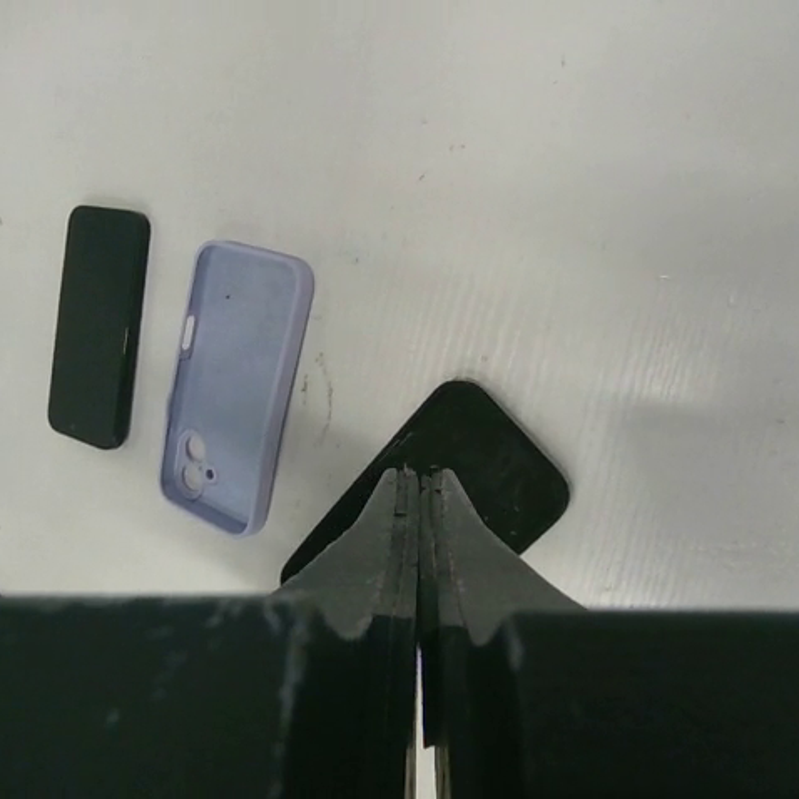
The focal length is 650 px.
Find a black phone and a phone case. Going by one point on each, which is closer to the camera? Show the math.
Black phone: at (101, 300), depth ≈ 39.6 cm
Phone case: at (249, 300), depth ≈ 34.2 cm
Compare the depths: 34.2 < 39.6
Answer: phone case
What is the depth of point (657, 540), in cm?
24.8
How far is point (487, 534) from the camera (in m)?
0.101
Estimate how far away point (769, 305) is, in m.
0.226
